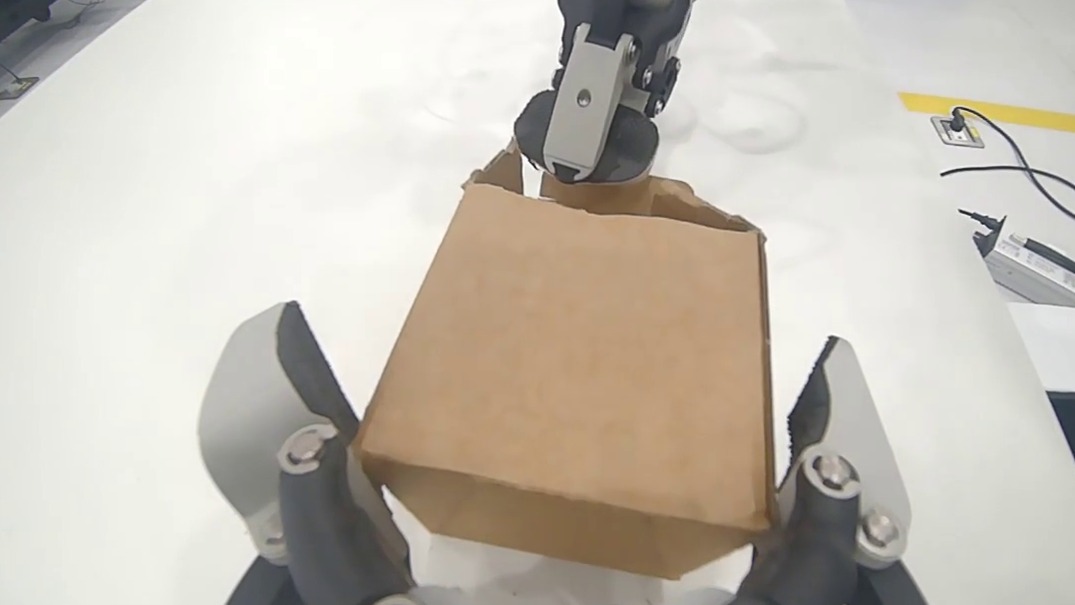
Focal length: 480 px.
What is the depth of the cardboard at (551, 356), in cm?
10.3
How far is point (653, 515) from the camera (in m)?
0.087
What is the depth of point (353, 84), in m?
0.302
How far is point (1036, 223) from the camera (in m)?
1.096
